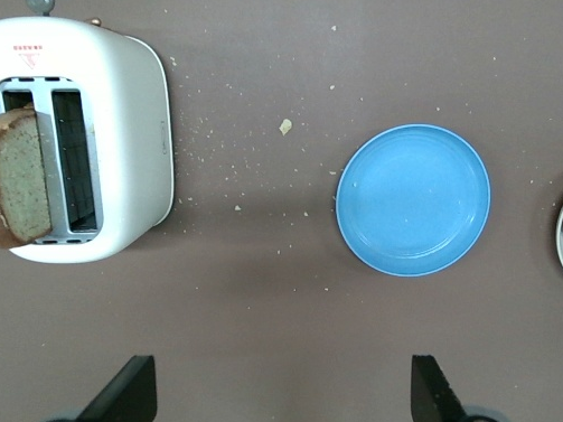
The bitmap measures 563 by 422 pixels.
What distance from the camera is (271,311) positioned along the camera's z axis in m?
0.607

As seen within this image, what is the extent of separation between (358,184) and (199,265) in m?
0.238

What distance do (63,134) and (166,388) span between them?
15.73 inches

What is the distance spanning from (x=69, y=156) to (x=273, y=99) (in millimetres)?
240

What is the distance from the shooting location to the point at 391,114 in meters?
0.540

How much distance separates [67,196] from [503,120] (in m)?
0.511

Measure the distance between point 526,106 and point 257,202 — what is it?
36.9 cm

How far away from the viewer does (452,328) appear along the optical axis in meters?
0.607

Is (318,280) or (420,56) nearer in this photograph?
(420,56)

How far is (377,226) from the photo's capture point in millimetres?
570

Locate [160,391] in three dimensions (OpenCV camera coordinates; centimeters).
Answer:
(-17.3, 25.9, 64.0)

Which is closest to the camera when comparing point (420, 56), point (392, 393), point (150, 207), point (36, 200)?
point (36, 200)

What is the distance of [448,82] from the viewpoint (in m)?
0.529

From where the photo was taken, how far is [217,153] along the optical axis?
0.558m

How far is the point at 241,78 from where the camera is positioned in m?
0.535

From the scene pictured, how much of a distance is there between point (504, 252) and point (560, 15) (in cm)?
31.2

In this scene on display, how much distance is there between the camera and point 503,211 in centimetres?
56.6

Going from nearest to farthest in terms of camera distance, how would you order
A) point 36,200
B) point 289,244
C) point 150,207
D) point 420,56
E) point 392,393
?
1. point 36,200
2. point 150,207
3. point 420,56
4. point 289,244
5. point 392,393

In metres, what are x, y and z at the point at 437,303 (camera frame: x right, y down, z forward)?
(0.219, 0.131, 0.599)

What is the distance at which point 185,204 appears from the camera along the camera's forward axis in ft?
1.884

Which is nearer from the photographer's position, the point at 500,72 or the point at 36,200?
the point at 36,200

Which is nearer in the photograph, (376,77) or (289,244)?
(376,77)

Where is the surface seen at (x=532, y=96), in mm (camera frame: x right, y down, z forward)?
(322, -147, 530)
